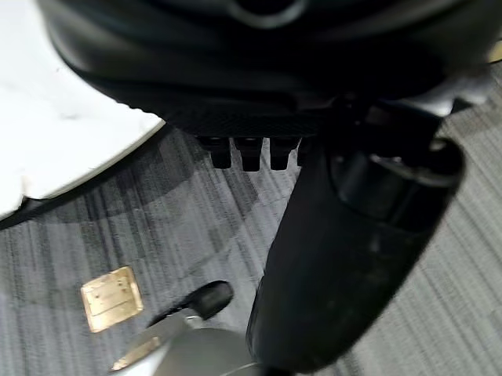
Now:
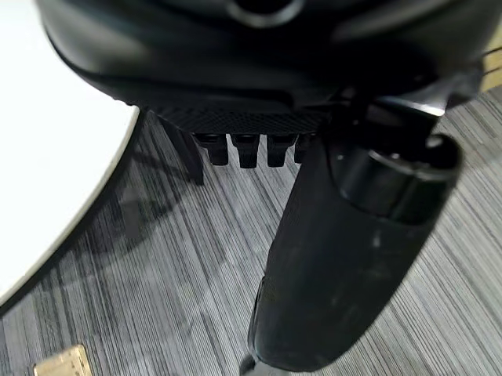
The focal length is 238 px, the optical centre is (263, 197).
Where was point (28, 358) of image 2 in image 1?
[75, 278]
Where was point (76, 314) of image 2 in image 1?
[123, 241]
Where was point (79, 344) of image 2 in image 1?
[126, 266]
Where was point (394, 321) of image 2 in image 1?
hidden
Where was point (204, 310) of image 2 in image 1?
[240, 240]
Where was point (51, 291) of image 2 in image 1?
[98, 221]
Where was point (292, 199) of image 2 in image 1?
on the gripper
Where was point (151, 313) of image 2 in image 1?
[192, 242]
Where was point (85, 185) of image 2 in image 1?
hidden
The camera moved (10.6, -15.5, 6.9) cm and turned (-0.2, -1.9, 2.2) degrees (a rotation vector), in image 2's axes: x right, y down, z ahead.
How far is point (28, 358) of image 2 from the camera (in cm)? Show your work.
Match in image 1: (75, 278)
Lens distortion: too large to triangulate
Depth by eye ≈ 53.3 cm
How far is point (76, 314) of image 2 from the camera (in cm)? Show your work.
Match in image 1: (123, 241)
Lens distortion: small
Corrected for the turn = (123, 241) rotated by (0.2, 1.9, -2.2) degrees = (135, 244)
Disparity in y = 244 − 314 = -70 px
Pixels from centre = 244 − 197 = 47 px
Depth = (focal length × move down − pixels from centre × move ahead) ÷ disparity = (238 × (-15.5) − 47 × 6.9) ÷ (-70) = (-3689 − 324.3) ÷ (-70) = -4013.3 ÷ (-70) = 57.3 cm
